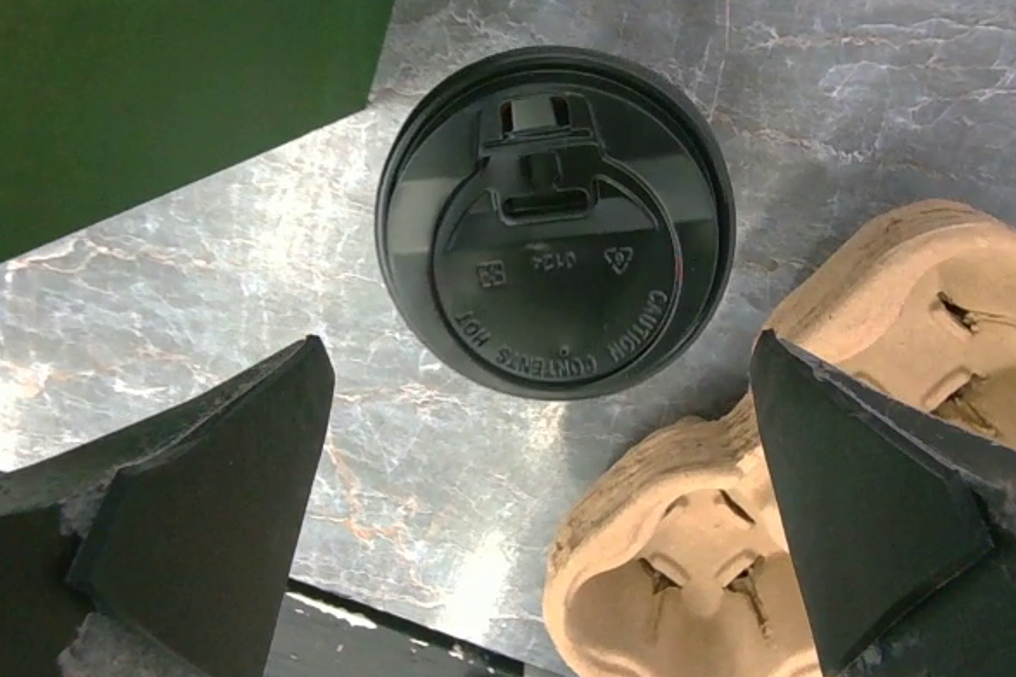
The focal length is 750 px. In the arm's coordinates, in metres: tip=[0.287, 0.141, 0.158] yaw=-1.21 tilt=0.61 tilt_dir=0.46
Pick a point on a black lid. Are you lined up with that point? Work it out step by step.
Black lid: pixel (553, 223)
Where the gripper would land, going straight down: (551, 300)
Offset right in the picture ≈ 0.001 m
Offset up in the picture ≈ 0.019 m
Picture right, in the arm's axes = (cos(yaw), sin(yaw)) = (cos(-1.21), sin(-1.21)) = (0.353, -0.936)
Picture up, in the arm's axes = (-sin(yaw), cos(yaw)) = (0.936, 0.353)
Move = offset right × picture right + offset up × picture up = 0.001 × (0.353, -0.936) + 0.019 × (0.936, 0.353) = (0.018, 0.006) m
Goal = tip + move = (0.287, 0.141) + (0.018, 0.006) = (0.305, 0.147) m
Length of the move = √(0.018² + 0.006²) = 0.019 m
Lined up (within 0.02 m)? 0.019 < 0.02, so yes
